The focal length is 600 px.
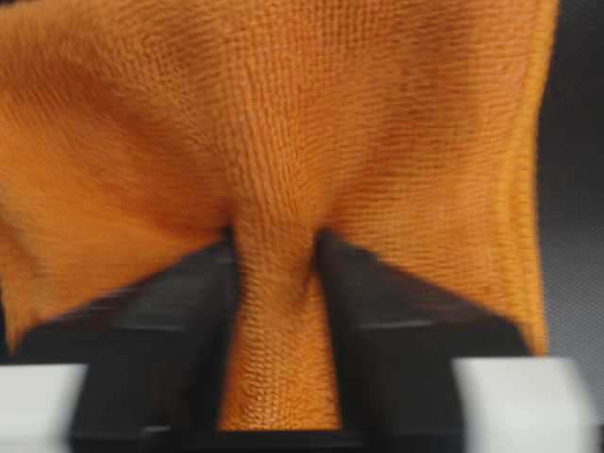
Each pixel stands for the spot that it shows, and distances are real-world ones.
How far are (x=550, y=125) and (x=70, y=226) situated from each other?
5.09 inches

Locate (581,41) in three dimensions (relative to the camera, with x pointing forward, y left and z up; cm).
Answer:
(15.2, -7.4, 4.6)

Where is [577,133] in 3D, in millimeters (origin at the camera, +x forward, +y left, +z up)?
(157, -75, 23)

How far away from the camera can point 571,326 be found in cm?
16.8

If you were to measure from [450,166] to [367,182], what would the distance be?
22 mm

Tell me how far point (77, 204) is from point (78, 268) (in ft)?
0.056

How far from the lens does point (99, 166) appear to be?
0.520 ft

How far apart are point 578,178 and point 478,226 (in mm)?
30

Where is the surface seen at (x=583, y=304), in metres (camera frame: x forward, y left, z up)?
(0.166, -0.081, -0.023)

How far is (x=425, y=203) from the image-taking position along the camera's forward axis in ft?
0.519

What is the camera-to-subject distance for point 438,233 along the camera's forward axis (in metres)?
0.159

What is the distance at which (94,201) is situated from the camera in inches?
6.30

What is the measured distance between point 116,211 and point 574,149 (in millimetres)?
122

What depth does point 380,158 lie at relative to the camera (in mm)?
157

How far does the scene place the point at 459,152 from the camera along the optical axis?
0.154 metres

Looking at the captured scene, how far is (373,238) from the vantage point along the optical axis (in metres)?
0.159

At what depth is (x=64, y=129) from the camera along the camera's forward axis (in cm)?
15.6
